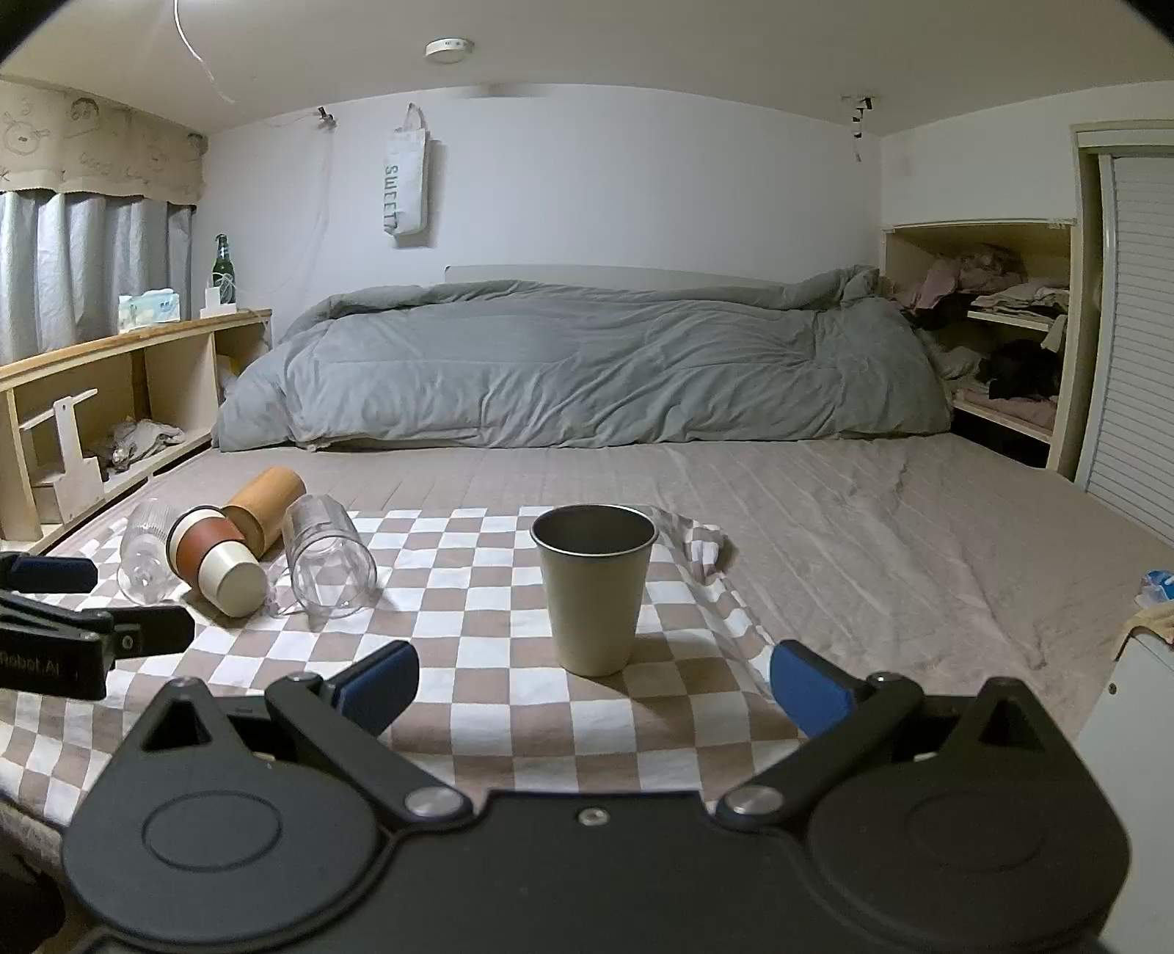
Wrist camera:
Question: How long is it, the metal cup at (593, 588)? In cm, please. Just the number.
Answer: 11.8

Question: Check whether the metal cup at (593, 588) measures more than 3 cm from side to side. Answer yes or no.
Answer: yes

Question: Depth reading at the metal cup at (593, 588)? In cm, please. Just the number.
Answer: 33.3

